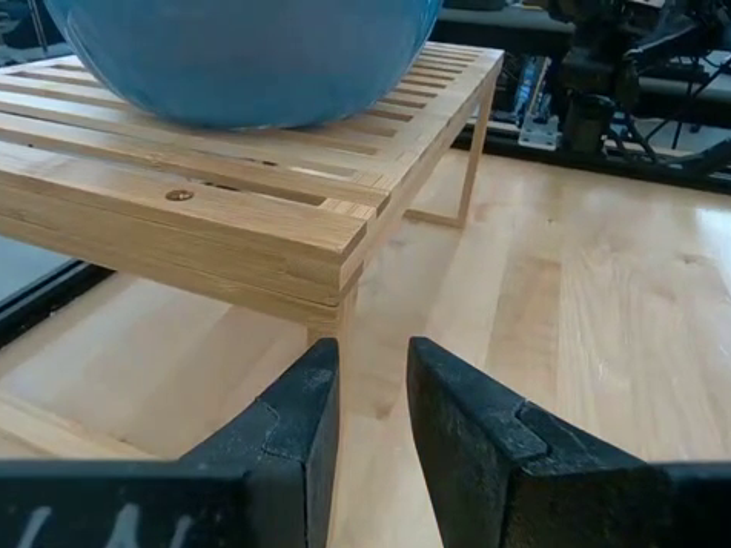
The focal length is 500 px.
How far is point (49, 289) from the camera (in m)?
0.370
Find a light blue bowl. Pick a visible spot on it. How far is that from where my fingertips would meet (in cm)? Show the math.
Where the fingertips would meet: at (377, 368), depth ≈ 11.0 cm
Light blue bowl: at (226, 63), depth ≈ 17.3 cm
Forward = object depth - fingertip depth = 17.3 - 11.0 = 6.3 cm
Right of the fingertips ≈ -4.7 cm
Down from the fingertips ≈ -9.5 cm
Straight-line distance = sqrt(forward^2 + right^2 + down^2) = sqrt(6.3^2 + (-4.7)^2 + (-9.5)^2) = 12.3 cm
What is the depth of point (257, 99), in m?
0.186
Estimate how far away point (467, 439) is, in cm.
7.2
